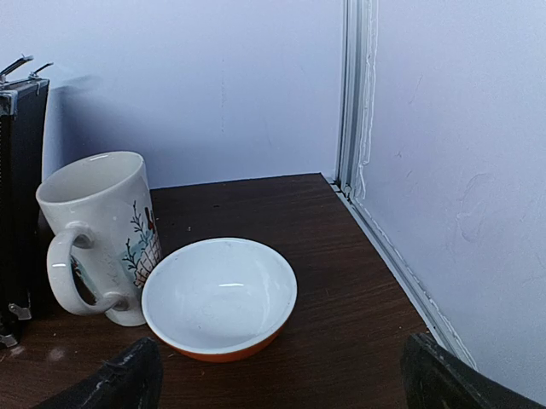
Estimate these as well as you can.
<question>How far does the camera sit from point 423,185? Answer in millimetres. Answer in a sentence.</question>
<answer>The camera's distance to point 423,185 comes out to 311mm.</answer>
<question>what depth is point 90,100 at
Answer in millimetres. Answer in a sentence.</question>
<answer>Point 90,100 is at a depth of 379mm.</answer>
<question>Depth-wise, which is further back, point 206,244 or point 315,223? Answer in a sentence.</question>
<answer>As for point 206,244 and point 315,223, the farther away is point 315,223.</answer>
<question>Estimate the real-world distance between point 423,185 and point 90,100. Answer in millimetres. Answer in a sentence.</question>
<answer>In the real scene, point 423,185 and point 90,100 are separated by 496mm, point to point.</answer>
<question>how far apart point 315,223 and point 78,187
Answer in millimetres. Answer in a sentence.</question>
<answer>distance from point 315,223 to point 78,187 is roughly 278mm</answer>
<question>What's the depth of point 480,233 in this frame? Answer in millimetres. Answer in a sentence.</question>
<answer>The depth of point 480,233 is 220mm.</answer>
